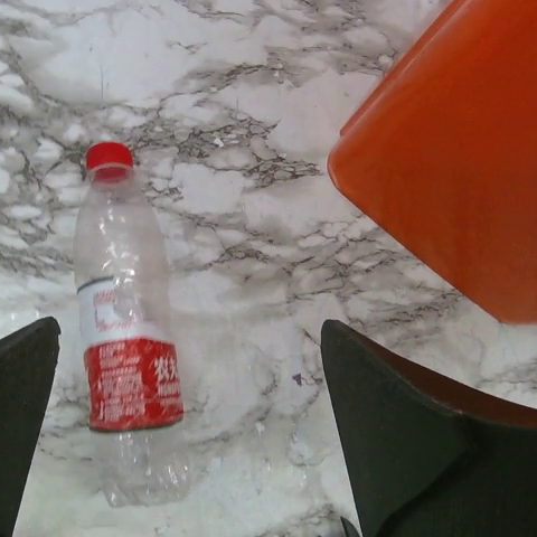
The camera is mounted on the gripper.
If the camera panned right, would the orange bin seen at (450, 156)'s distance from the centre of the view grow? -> No
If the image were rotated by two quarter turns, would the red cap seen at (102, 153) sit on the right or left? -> Right
